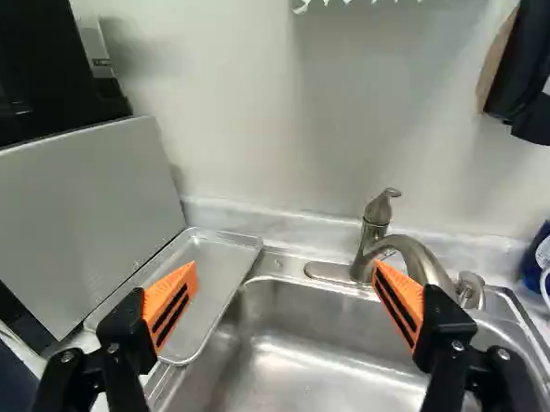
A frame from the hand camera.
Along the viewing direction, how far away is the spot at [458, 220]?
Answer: 18.5 inches
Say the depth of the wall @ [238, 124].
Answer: 20.3 inches
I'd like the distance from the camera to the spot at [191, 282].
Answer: 6.8 inches
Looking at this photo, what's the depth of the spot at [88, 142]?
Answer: 14.7 inches
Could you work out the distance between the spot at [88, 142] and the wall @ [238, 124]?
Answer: 10.8 inches
